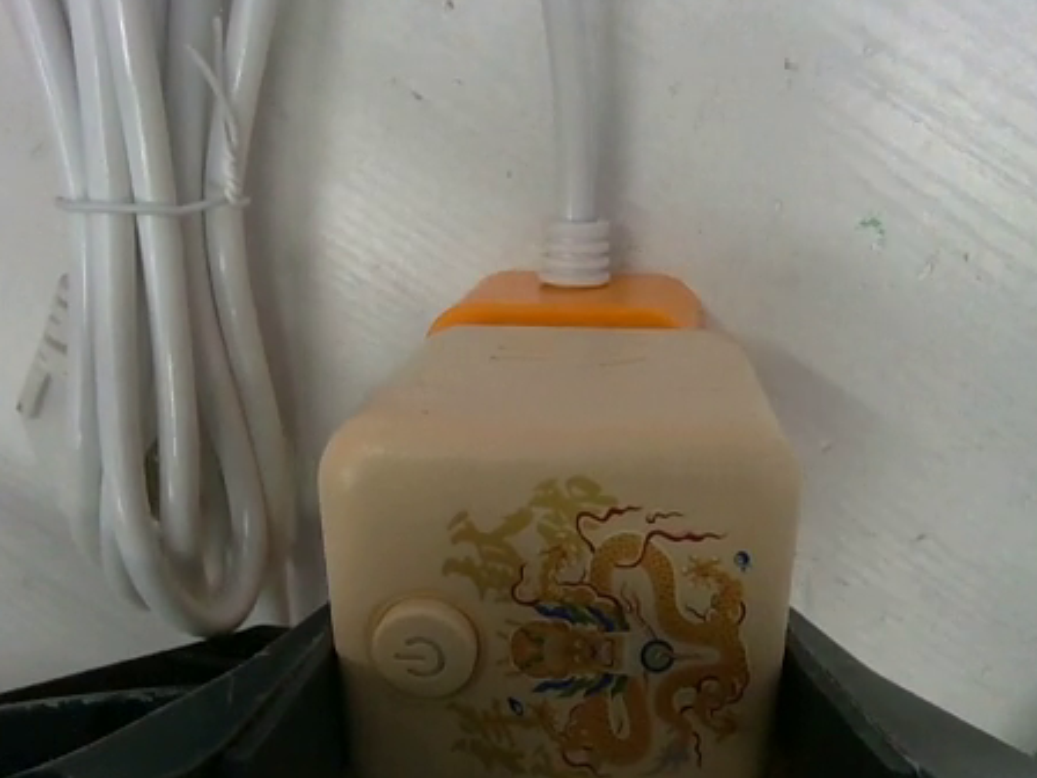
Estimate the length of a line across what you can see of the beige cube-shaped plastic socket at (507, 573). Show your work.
True size ≈ 5.5 cm
Endpoints: (327, 569), (790, 580)
Size in pixels = √((790 − 327)² + (580 − 569)²) = 463 px
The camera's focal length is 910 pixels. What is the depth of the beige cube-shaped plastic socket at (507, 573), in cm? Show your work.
Depth = focal length × true size / size in pixels = 910 × 5.5 / 463 = 10.8 cm
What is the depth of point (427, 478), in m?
0.10
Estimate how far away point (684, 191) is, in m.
0.17
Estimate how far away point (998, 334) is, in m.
0.17
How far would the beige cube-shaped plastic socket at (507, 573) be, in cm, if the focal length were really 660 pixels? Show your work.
Depth = focal length × true size / size in pixels = 660 × 5.5 / 463 = 7.8 cm
